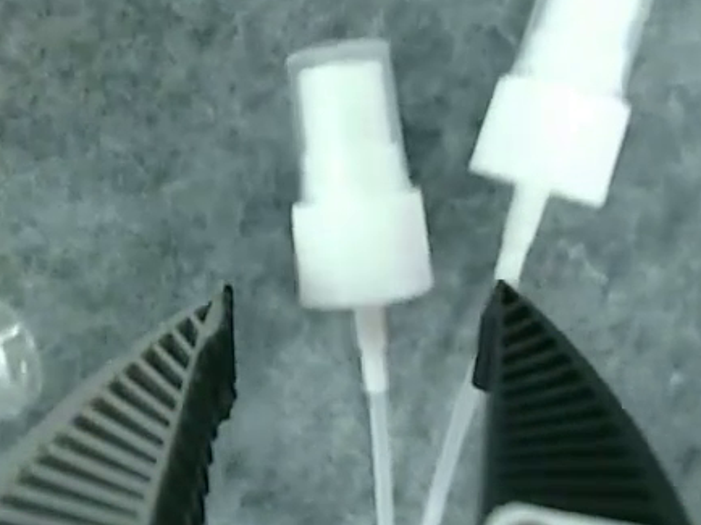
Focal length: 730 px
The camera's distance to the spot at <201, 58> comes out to 0.12 m.
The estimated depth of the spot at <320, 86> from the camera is 0.12 m.
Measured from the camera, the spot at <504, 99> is 0.12 m away.
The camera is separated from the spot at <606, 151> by 0.12 m.
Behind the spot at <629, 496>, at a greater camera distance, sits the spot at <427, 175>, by 0.04 m.
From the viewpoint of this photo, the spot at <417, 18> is 0.12 m away.
